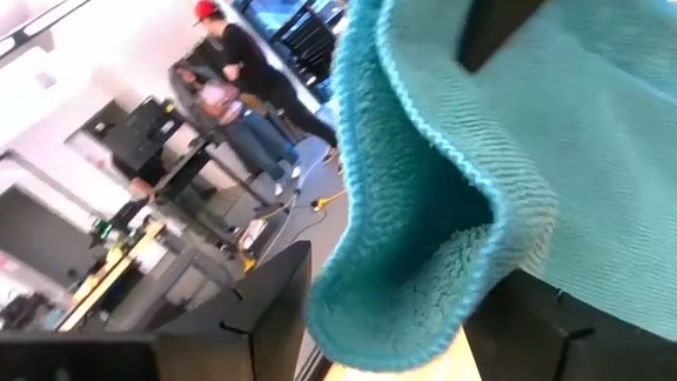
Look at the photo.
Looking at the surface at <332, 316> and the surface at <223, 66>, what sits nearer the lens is the surface at <332, 316>.
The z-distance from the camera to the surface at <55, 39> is 10.9 ft.
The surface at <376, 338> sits 0.3 ft from the camera.
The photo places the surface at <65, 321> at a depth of 7.9 ft.
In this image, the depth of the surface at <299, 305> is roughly 0.3 ft.
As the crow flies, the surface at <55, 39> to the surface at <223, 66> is 5.1 ft.
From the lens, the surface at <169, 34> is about 12.4 ft away.
